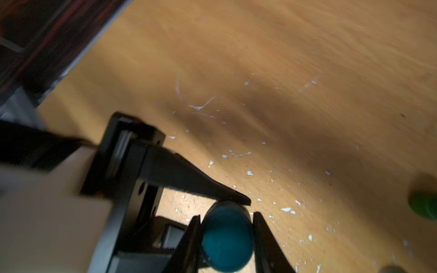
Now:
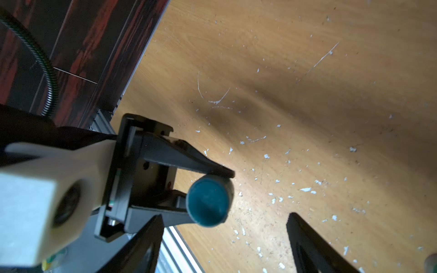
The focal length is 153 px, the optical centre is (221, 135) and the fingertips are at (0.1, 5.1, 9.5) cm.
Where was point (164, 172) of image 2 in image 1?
[152, 193]
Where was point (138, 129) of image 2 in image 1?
[133, 136]
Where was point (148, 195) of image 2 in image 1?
[133, 230]
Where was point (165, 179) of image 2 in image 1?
[152, 204]
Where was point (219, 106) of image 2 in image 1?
[200, 113]
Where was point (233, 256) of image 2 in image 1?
out of view
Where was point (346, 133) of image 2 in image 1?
[323, 158]
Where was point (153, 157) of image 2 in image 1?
[157, 177]
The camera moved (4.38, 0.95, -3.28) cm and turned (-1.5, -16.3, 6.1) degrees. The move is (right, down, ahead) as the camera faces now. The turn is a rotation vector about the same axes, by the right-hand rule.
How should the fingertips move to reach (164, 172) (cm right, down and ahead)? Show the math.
Same point in image 1: (152, 193)
Lens distortion: small
With the camera's turn undone = (152, 193) rotated by (1.5, 16.3, -6.1) degrees = (205, 189)
Disparity in x = 205 − 164 = 41 px
Pixels from centre = 205 − 221 = -16 px
Depth = (focal length × move right − pixels from centre × move ahead) ÷ disparity = (153 × 4.38 − (-16) × (-3.28)) ÷ 41 = (670.14 − 52.48) ÷ 41 = 617.66 ÷ 41 = 15.1 cm
Right of the camera ≈ -5.6 cm
Down from the camera ≈ 3.4 cm
Offset = (right, down, depth) − fingertips = (-5.6, 3.4, 15.1) − (0.1, 5.1, 9.5) = (-5.7, -1.7, 5.6) cm
Between the fingers? no
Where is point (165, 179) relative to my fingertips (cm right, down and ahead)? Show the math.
Same point in image 1: (152, 204)
Lens distortion: small
With the camera's turn undone = (152, 204) rotated by (1.5, 16.3, -6.1) degrees = (207, 199)
Disparity in x = 207 − 165 = 42 px
Pixels from centre = 207 − 221 = -14 px
Depth = (focal length × move right − pixels from centre × move ahead) ÷ disparity = (153 × 4.38 − (-14) × (-3.28)) ÷ 42 = (670.14 − 45.92) ÷ 42 = 624.22 ÷ 42 = 14.9 cm
Right of the camera ≈ -5.4 cm
Down from the camera ≈ 4.0 cm
Offset = (right, down, depth) − fingertips = (-5.4, 4.0, 14.9) − (0.1, 5.1, 9.5) = (-5.5, -1.1, 5.4) cm
Between the fingers? no
